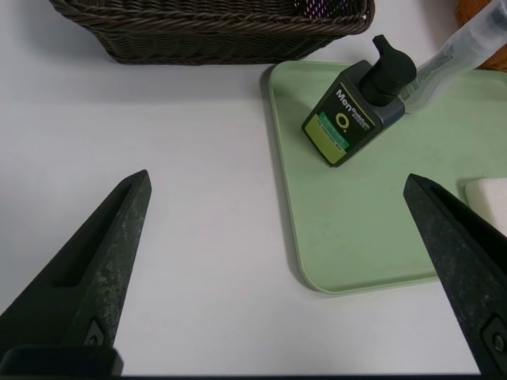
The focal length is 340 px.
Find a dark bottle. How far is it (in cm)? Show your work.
Position in the image: (360, 106)
Endpoints: (336, 79), (387, 127)
Span in pixels = sqrt((387 - 336)^2 + (127 - 79)^2) = 70 px
True span ≈ 6.2 cm
Distance from the camera = focal length * true span / span in pixels = 340 * 6.2 / 70 = 30.1 cm
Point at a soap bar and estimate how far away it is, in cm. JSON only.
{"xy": [497, 200], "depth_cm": 38.6}
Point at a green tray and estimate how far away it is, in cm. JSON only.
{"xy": [471, 139], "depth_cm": 44.6}
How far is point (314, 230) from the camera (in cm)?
35.3
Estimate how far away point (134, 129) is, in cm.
34.6
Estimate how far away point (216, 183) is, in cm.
34.7
